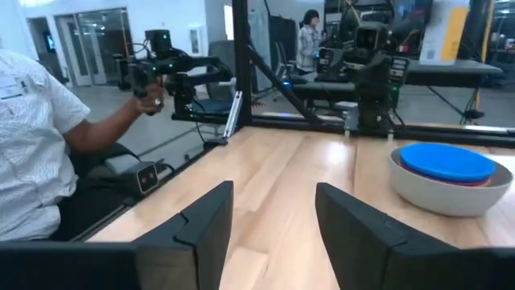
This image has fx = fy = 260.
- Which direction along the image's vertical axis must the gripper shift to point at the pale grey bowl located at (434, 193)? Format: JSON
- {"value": "down"}
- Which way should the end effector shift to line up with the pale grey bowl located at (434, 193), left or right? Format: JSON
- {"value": "right"}
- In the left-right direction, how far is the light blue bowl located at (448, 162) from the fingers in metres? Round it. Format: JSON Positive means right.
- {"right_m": 0.29}
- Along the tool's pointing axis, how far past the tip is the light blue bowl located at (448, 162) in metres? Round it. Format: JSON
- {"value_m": 0.27}
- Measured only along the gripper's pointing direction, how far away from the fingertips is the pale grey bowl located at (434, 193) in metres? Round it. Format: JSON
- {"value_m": 0.23}
